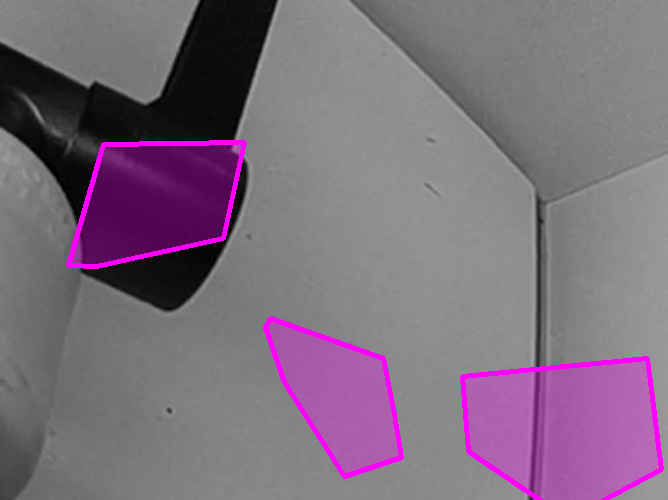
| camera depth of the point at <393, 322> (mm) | 628 |
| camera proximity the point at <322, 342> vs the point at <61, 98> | point at <61, 98> |
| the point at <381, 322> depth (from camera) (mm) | 616 |
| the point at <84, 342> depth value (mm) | 414 |
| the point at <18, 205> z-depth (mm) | 70 |
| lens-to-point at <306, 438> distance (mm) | 513 |
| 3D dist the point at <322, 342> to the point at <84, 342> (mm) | 194 |
